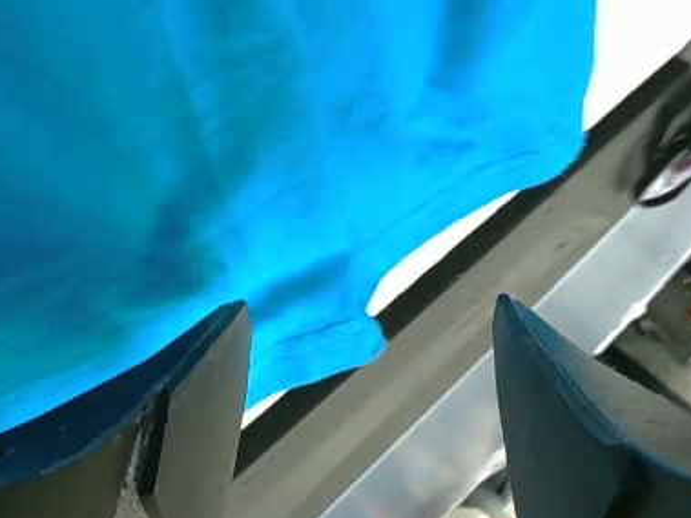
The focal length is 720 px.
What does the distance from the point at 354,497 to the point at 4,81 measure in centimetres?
33.7

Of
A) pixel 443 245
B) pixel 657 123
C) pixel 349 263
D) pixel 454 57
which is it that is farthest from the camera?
pixel 657 123

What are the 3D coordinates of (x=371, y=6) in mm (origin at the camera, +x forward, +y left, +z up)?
(134, -5, 48)

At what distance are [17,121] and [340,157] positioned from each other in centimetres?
7.5

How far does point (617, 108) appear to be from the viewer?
1.049 ft

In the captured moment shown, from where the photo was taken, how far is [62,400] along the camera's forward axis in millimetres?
147

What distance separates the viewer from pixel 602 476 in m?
0.075

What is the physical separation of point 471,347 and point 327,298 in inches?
8.13

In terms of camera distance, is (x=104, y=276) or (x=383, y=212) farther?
(x=383, y=212)

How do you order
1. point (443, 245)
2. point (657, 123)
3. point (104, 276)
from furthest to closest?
point (657, 123) → point (443, 245) → point (104, 276)

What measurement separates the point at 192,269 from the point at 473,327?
226 millimetres

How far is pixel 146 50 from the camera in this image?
0.106 meters

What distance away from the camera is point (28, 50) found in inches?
3.64

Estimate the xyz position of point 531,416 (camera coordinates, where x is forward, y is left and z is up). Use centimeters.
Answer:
(10.9, -2.8, -2.4)

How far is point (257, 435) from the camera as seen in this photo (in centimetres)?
25.1

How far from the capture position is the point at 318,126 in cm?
14.1

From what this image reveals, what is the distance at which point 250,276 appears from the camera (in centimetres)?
16.1

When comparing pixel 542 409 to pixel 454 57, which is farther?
pixel 454 57

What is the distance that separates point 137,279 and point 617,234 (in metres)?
0.387

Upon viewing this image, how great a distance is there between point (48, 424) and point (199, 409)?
0.091 ft

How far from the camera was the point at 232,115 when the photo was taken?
0.413 feet

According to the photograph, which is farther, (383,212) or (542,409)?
(383,212)

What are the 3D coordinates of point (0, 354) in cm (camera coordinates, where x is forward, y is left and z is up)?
(12.8, 6.0, -1.7)
